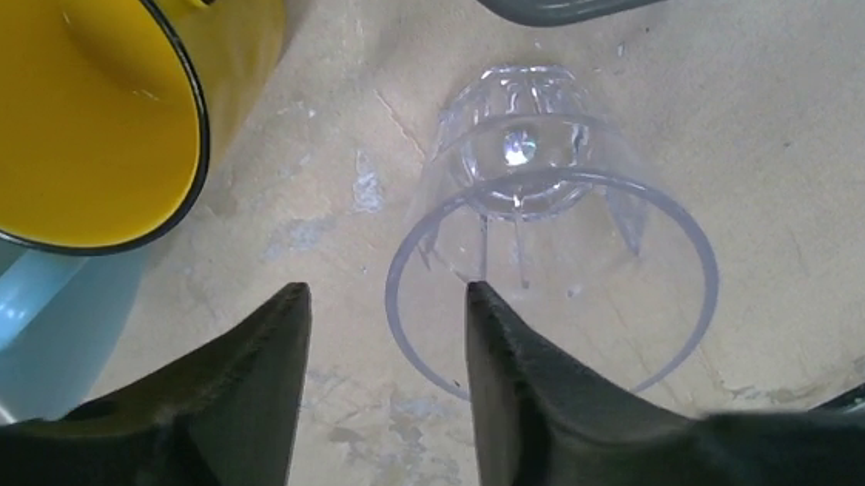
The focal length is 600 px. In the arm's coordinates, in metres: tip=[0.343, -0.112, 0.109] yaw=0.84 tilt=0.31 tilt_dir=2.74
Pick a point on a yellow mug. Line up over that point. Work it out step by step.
Yellow mug: pixel (93, 68)
Spot straight below the gripper: (422, 133)
Gap right in the picture ≈ -0.114 m
Gap up in the picture ≈ 0.028 m
Picture right, in the arm's axes = (cos(yaw), sin(yaw)) = (cos(0.84), sin(0.84)) = (0.667, 0.745)
Picture up, in the arm's axes = (-sin(yaw), cos(yaw)) = (-0.745, 0.667)
Move = gap right × picture right + gap up × picture up = -0.114 × (0.667, 0.745) + 0.028 × (-0.745, 0.667) = (-0.097, -0.066) m
New position = tip + move = (0.343, -0.112) + (-0.097, -0.066) = (0.246, -0.178) m
Distance to move = √((-0.097)² + (-0.066)²) = 0.117 m
Already lined up (within 0.02 m)? 0.117 ≥ 0.02, so no
